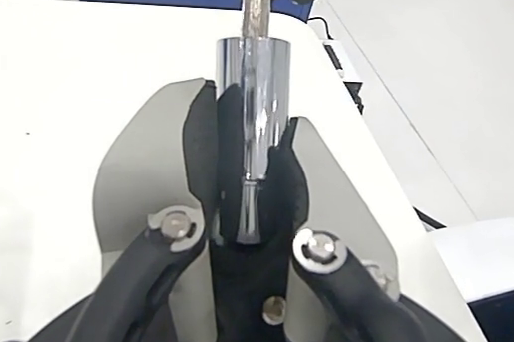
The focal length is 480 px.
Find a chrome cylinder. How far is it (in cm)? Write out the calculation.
Location: (250, 65)
Opposite edges: (253, 38), (253, 243)
Size in pixels = 243 - 38 = 205 px
Real size ≈ 4.9 cm
Distance = focal length · real size / size in pixels = 480 · 4.9 / 205 = 11.5 cm
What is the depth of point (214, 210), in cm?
10.9
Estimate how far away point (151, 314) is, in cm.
8.1
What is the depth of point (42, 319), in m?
0.308
